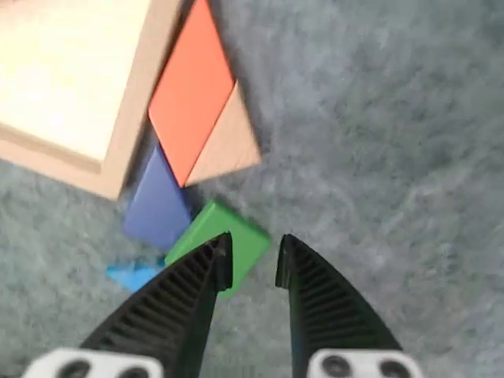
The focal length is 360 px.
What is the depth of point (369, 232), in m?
0.17
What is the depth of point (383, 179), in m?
0.15
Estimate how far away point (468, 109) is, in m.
0.14
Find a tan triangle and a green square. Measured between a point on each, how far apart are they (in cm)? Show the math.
Tan triangle: at (230, 149), depth ~ 14.4 cm
Green square: at (240, 230), depth ~ 15.8 cm
Offset in the image plane ~ 3.5 cm
Depth offset = 15.8 - 14.4 = 1.4 cm
Total distance = sqrt(offset in the image plane**2 + depth offset**2) = sqrt(3.5**2 + 1.4**2) = 3.8 cm
